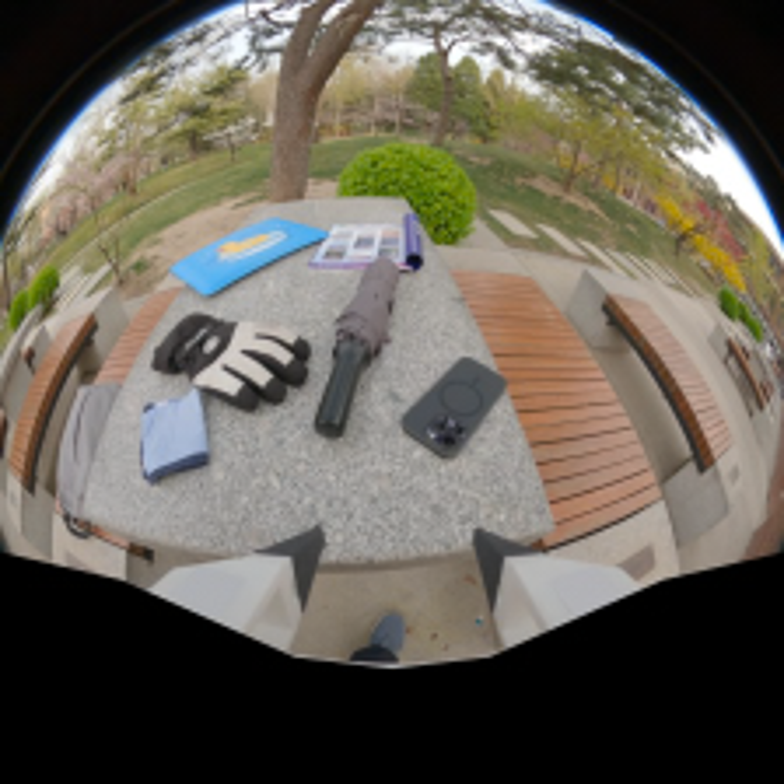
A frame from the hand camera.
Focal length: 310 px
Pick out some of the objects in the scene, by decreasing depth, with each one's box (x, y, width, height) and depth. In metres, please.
1. green round bush: [340, 144, 136, 101]; 1.638 m
2. wooden bench: [455, 273, 207, 277]; 0.699 m
3. blue folder: [172, 217, 157, 81]; 0.554 m
4. folded gray umbrella: [315, 259, 84, 179]; 0.357 m
5. black smartphone: [402, 357, 106, 101]; 0.348 m
6. black and white glove: [150, 315, 162, 95]; 0.332 m
7. blue folded cloth: [140, 388, 70, 95]; 0.279 m

